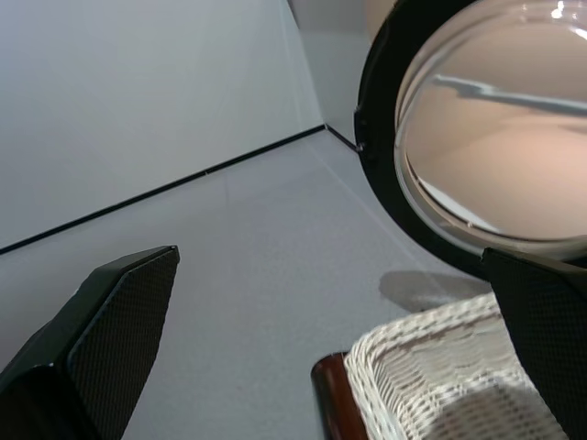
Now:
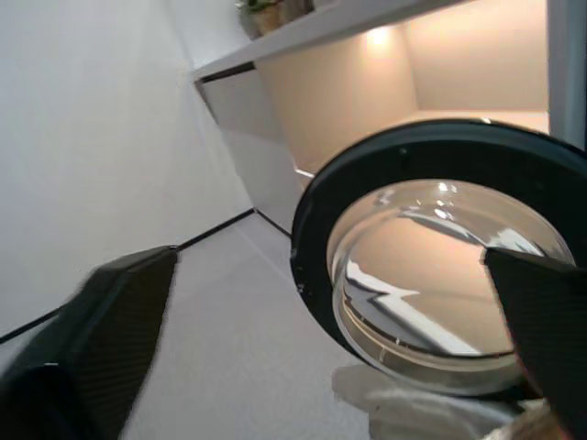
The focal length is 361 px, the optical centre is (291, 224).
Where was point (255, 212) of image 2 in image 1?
[326, 128]
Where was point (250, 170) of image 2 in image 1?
[327, 78]
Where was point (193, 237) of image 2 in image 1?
[261, 148]
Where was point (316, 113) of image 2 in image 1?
out of view
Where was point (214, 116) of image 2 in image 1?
[295, 18]
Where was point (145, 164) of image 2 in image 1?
[222, 65]
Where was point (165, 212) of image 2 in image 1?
[237, 118]
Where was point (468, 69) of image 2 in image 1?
out of view
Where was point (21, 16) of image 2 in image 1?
out of view
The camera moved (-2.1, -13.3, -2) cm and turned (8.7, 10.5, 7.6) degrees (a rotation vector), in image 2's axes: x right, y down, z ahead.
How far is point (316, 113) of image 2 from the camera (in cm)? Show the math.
In image 1: out of view, so can't triangulate
Depth by eye ≈ 102.3 cm
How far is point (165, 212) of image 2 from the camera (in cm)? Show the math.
In image 1: (237, 118)
Lens distortion: small
Corrected for the turn = (237, 118) rotated by (-8.7, -10.5, -7.6) degrees = (159, 184)
Disparity in y = 184 − 212 = -28 px
Pixels from centre = 184 − 224 = -40 px
Depth = (focal length × move down − pixels from centre × move ahead) ÷ disparity = (361 × (-13.3) − (-40) × (-2)) ÷ (-28) = (-4801.3 − 80) ÷ (-28) = -4881.3 ÷ (-28) = 174.3 cm
